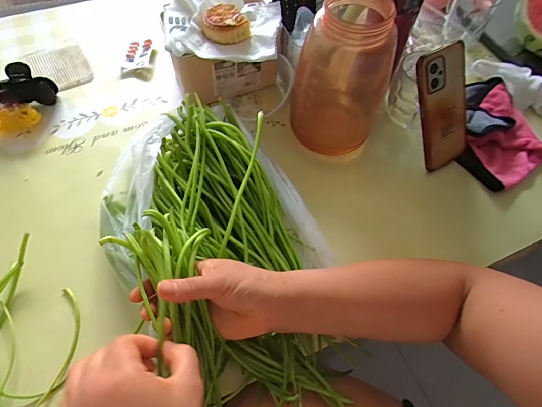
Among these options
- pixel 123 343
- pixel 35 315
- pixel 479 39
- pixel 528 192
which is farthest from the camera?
pixel 479 39

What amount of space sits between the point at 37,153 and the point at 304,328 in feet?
1.495

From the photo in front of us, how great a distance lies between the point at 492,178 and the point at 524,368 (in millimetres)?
303

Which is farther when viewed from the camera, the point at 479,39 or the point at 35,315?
the point at 479,39

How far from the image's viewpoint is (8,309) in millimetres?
389

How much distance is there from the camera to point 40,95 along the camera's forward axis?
537mm

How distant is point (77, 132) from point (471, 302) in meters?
0.568

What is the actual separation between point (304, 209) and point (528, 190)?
350 millimetres

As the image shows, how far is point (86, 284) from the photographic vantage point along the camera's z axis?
41.1 cm

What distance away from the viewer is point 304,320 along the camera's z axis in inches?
13.21

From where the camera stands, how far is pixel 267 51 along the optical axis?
46.6cm

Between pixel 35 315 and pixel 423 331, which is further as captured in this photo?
pixel 35 315

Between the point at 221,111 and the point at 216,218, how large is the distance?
154 millimetres

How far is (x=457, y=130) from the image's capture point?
1.620 feet

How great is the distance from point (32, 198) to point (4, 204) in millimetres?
35

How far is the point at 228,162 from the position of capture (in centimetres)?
43.7

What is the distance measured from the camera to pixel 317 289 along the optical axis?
332mm

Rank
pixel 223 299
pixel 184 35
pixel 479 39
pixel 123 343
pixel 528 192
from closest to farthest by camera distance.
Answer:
pixel 123 343 < pixel 223 299 < pixel 184 35 < pixel 528 192 < pixel 479 39

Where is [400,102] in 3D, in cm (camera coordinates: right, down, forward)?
(19.3, -15.0, 51.7)

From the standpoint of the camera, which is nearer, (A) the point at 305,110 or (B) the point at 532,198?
(A) the point at 305,110

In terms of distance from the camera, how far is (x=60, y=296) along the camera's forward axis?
404mm

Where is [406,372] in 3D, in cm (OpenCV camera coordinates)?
(31.6, 39.5, 80.7)

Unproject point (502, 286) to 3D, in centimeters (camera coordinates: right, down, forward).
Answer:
(22.3, 8.0, 33.4)
